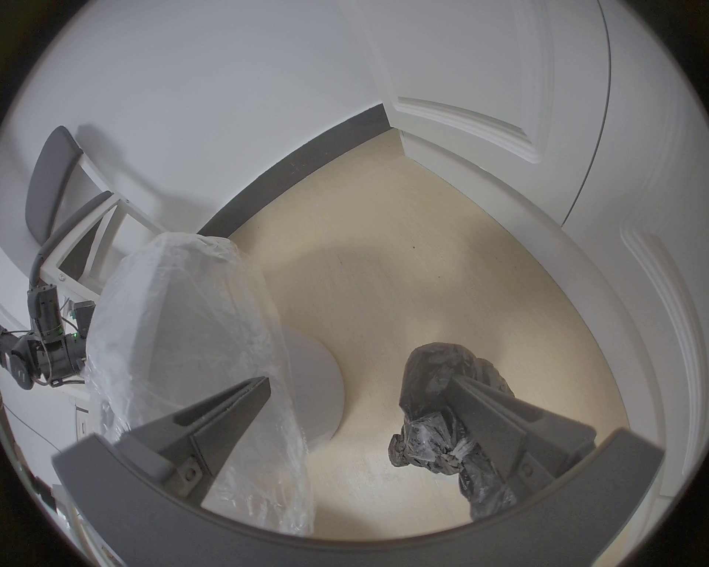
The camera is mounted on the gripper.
> Which is nearer to the camera, would you say: point (x=380, y=448) or point (x=291, y=177)? Answer in a sentence.
Weighing point (x=380, y=448) against point (x=291, y=177) for camera distance, the nearer is point (x=380, y=448).
> From this vantage point, how far off is point (x=483, y=268)? Answer in a sentence.
The camera sees point (x=483, y=268) at a depth of 0.239 m.
> Please compute the straight-line distance between point (x=343, y=359) and point (x=380, y=448). Answer in a sentence.
Between point (x=343, y=359) and point (x=380, y=448), the distance is 0.130 m.
> How far is point (x=297, y=206) from me, looking through this camera? Answer in a sentence.
The picture puts point (x=297, y=206) at a depth of 0.502 m.
> Estimate depth: point (x=343, y=359). Answer in a sentence.
Measured from the camera, point (x=343, y=359) is 0.264 m away.
> Is point (x=368, y=182) nearer to the camera than point (x=424, y=264), or the other way round? Answer in a sentence.
Comparing how far point (x=424, y=264) and point (x=368, y=182) are from the camera, the nearer is point (x=424, y=264).
> How far does point (x=297, y=206) sit from point (x=291, y=177)? Answer in a sentence.
A straight line from point (x=291, y=177) to point (x=297, y=206) would be 0.151 m long.
